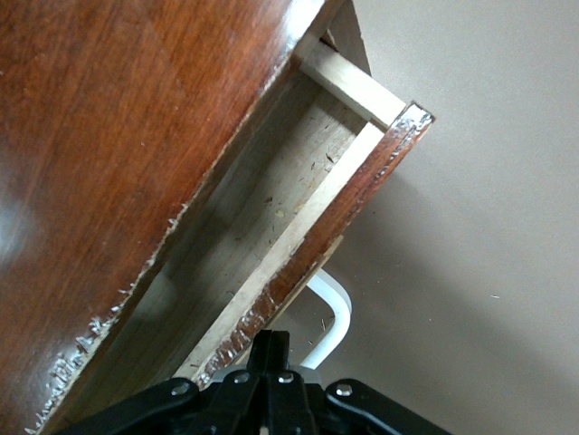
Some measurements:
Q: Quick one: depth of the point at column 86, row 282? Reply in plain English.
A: From where the picture was taken, the point at column 86, row 282 is about 13.1 centimetres away.
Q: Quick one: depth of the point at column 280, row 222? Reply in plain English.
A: From where the picture was taken, the point at column 280, row 222 is about 15.9 centimetres away.
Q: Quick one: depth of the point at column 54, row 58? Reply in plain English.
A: From where the picture was taken, the point at column 54, row 58 is about 12.0 centimetres away.
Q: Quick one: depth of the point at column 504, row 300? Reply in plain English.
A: From where the picture was taken, the point at column 504, row 300 is about 28.8 centimetres away.
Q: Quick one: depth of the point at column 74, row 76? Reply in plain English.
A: From where the picture was taken, the point at column 74, row 76 is about 11.9 centimetres away.
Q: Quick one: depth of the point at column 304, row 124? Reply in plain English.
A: From where the picture was taken, the point at column 304, row 124 is about 14.8 centimetres away.
